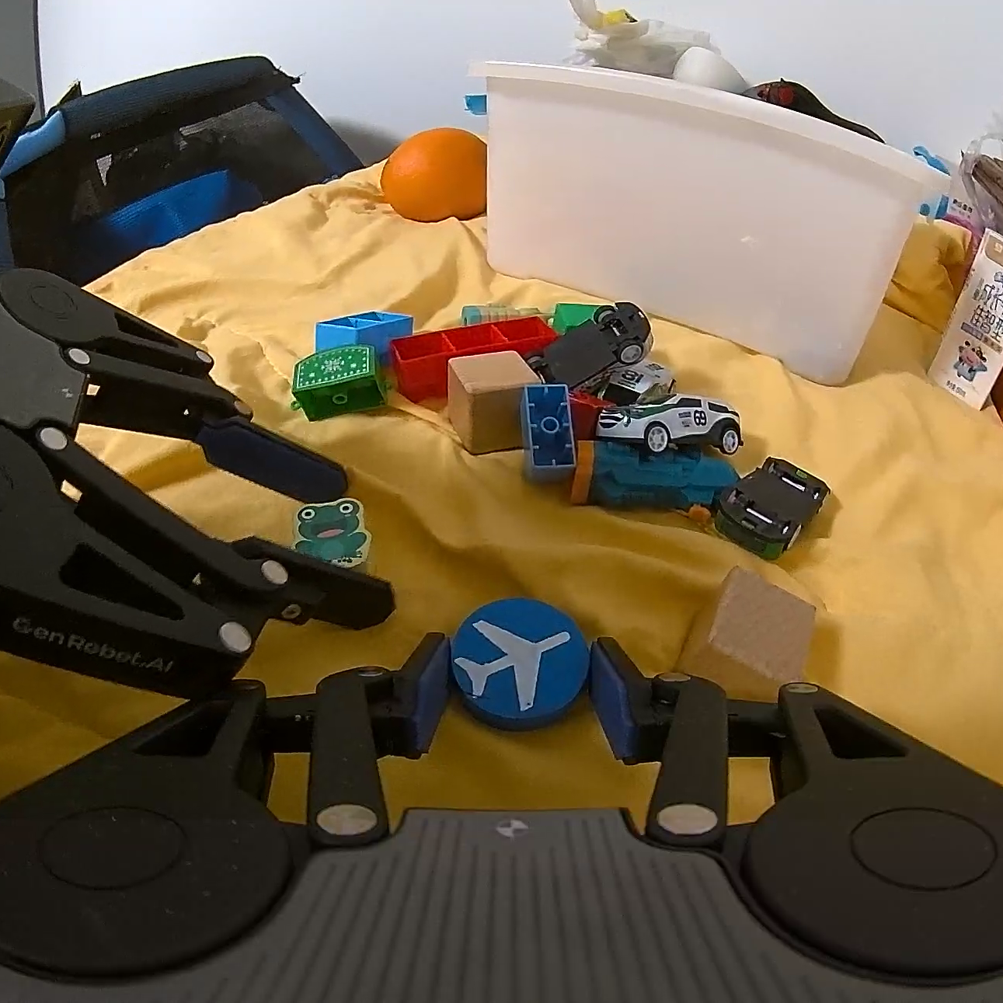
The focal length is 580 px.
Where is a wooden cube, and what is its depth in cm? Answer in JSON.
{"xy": [486, 384], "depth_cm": 20.9}
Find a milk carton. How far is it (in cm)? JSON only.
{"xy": [965, 352], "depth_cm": 29.3}
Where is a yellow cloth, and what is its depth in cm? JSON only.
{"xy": [922, 562], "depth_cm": 18.9}
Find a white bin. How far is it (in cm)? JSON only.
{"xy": [753, 222], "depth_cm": 24.8}
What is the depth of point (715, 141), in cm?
22.7
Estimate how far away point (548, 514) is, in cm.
19.9
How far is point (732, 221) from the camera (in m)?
0.254
